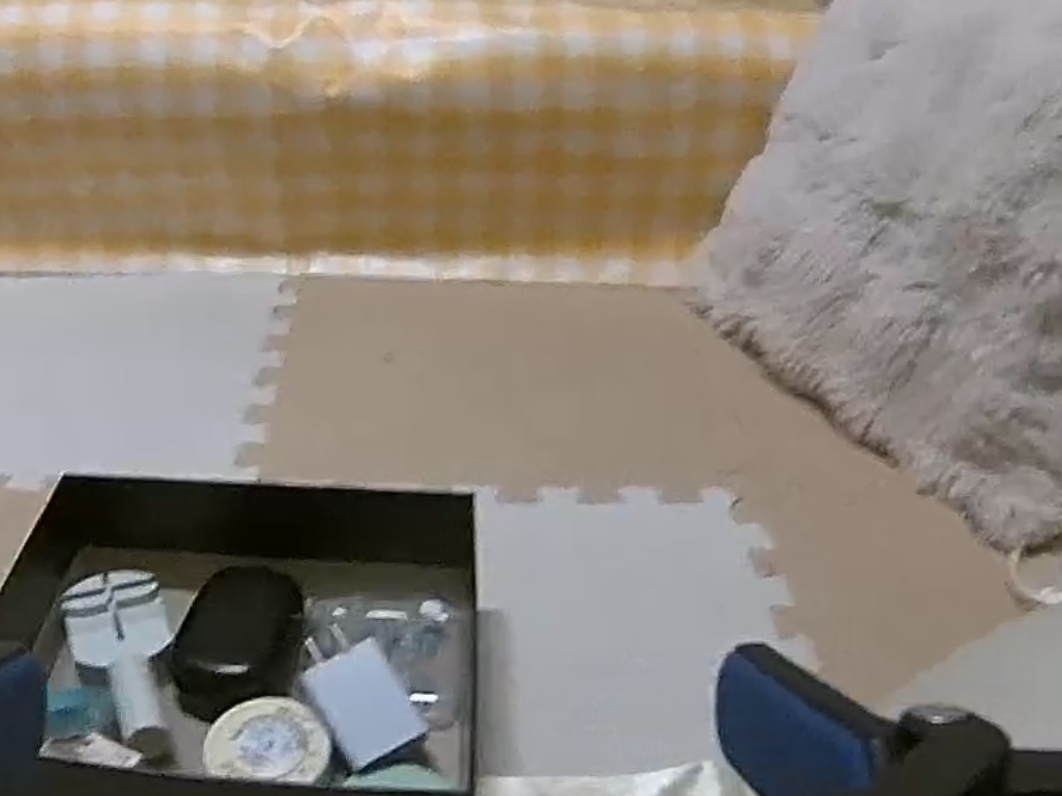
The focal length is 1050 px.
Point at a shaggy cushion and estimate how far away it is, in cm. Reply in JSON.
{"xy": [972, 227], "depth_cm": 54.3}
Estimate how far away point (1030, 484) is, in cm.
54.5
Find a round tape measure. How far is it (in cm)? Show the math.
Pixel: (262, 741)
Endpoints: (207, 734), (331, 744)
Size in the image = sqrt((331 - 207)^2 + (744 - 734)^2) = 124 px
Actual size: about 5.1 cm
Depth = focal length * actual size / size in the image = 1050 * 5.1 / 124 = 43.2 cm
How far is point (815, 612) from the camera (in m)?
0.504
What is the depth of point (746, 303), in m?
0.729
